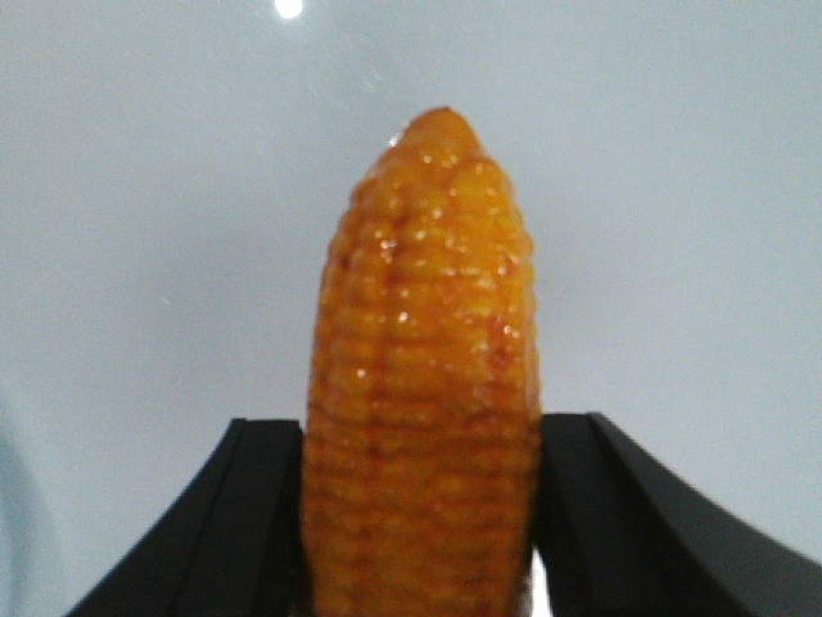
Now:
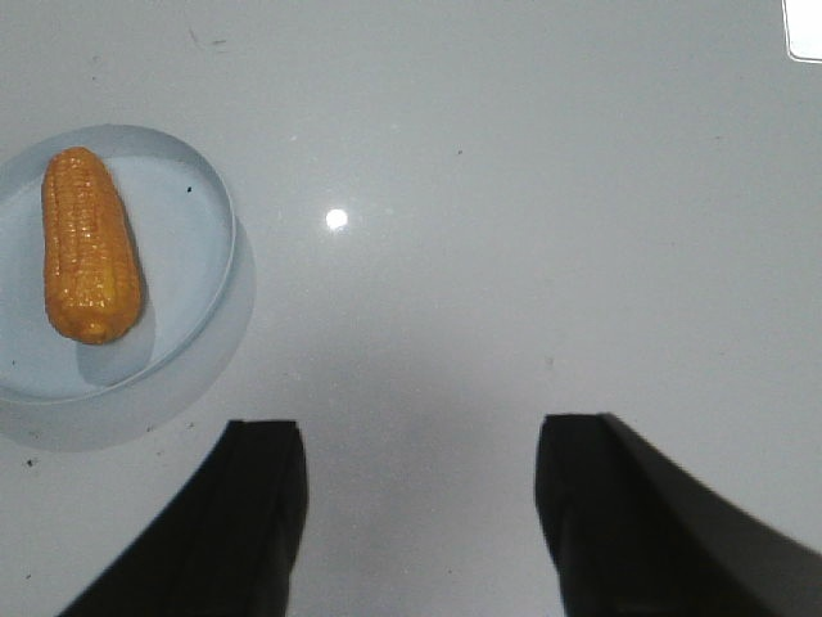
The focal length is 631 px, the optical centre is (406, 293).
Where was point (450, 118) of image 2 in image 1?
hidden
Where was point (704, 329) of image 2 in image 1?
out of view
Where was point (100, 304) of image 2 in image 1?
out of view
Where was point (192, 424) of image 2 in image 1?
out of view
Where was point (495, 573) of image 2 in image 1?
out of view
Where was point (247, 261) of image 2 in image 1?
[32, 550]
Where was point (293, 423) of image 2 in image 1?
on the gripper
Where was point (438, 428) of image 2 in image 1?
out of view
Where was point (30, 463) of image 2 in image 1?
out of view
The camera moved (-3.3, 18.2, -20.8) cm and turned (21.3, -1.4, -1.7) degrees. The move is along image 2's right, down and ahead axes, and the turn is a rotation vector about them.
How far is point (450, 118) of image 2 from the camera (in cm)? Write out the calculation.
Match in image 1: hidden, so can't triangulate
Depth ≈ 42.4 cm
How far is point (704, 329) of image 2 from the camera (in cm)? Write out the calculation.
Match in image 1: out of view, so can't triangulate
Depth ≈ 35.5 cm
